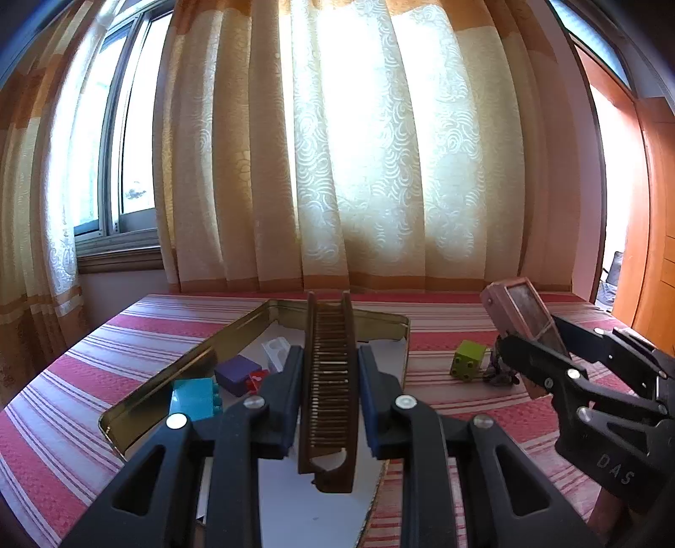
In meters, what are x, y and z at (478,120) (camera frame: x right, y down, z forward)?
(0.304, -0.345, 0.379)

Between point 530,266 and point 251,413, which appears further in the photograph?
point 530,266

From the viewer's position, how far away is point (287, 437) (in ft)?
0.229

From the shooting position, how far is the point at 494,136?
41.2cm

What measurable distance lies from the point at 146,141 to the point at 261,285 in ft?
2.133

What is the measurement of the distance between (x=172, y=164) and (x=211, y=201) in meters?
0.148

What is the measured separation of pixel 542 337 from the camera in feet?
0.356

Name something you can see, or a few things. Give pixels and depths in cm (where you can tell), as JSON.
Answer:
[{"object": "purple block", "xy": [236, 373], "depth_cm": 23.5}, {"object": "brown folding comb", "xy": [330, 380], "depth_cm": 10.4}, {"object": "red-striped table", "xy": [85, 380]}, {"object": "teal building block", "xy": [195, 398], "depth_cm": 17.7}, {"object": "open gold tin tray", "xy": [236, 333], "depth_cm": 29.2}]

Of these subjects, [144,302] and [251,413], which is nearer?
[251,413]

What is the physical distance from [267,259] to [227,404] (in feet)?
1.082

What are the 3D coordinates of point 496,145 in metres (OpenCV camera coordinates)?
(0.369, -0.318, 0.419)

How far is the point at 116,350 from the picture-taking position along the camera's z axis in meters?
0.286

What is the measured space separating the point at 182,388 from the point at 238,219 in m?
0.361

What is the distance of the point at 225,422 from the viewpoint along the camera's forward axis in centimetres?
6.7

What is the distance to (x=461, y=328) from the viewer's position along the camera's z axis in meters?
0.374

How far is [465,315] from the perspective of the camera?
16.44 inches

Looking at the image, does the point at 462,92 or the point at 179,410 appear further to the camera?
the point at 462,92

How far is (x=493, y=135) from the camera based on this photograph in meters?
0.412
